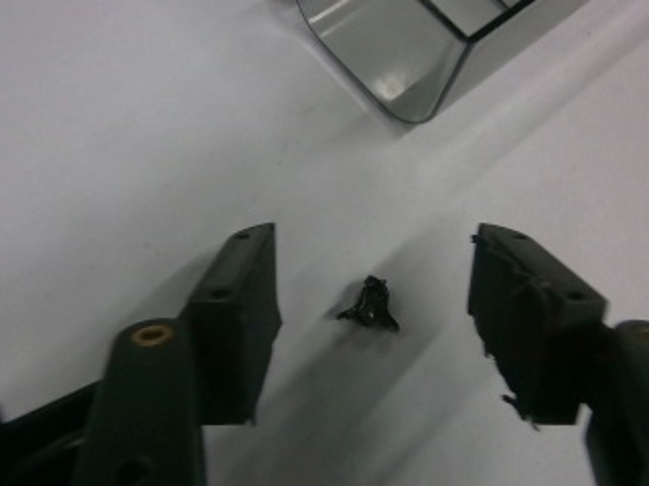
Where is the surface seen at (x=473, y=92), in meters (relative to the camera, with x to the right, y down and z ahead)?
(0.049, -0.049, 0.142)

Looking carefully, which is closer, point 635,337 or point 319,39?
point 635,337

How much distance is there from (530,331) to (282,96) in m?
0.101

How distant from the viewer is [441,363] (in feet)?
0.391

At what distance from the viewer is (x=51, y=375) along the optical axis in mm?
114

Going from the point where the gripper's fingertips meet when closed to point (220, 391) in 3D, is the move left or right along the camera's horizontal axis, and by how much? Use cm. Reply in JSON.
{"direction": "left", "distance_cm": 3.0}

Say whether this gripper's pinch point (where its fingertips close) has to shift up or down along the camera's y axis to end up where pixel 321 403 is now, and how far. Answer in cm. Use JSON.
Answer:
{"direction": "down", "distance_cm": 3.5}

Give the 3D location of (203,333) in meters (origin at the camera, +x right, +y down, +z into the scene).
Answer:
(-0.020, 0.015, 0.072)

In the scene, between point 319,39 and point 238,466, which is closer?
point 238,466

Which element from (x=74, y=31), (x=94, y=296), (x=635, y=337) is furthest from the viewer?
(x=74, y=31)

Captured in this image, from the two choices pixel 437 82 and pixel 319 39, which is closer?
pixel 437 82

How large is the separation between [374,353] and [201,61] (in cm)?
10.4

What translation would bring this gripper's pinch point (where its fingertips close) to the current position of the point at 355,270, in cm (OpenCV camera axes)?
(-0.3, 0.0, 1.2)

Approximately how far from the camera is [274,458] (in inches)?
4.37

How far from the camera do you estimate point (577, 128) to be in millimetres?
141

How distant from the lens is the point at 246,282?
3.05 inches

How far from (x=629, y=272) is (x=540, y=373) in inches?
3.21

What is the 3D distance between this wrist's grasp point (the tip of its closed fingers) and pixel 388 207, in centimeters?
2.6

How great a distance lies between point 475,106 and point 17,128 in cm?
14.1

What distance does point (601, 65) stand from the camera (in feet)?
0.485

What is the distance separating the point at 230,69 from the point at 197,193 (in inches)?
1.68

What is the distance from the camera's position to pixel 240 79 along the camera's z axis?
0.139 m

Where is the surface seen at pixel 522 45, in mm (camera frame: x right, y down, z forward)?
(61, -61, 134)

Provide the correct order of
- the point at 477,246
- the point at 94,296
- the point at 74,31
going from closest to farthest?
the point at 477,246 → the point at 94,296 → the point at 74,31

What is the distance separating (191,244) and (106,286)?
0.99 inches

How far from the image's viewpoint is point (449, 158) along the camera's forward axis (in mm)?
136

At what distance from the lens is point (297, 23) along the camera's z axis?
14.5cm
